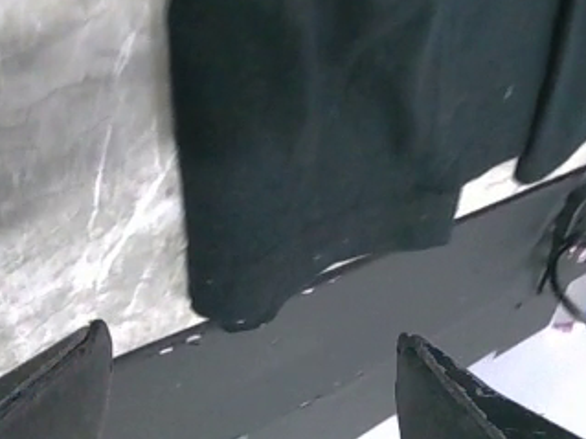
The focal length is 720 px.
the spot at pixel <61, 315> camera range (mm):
199
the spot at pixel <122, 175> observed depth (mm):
190
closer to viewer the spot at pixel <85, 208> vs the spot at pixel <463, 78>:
spot at pixel <85, 208>
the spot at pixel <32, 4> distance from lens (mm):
152
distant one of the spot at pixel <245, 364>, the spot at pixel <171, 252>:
spot at pixel <245, 364>
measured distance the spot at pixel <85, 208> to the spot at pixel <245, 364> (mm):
104
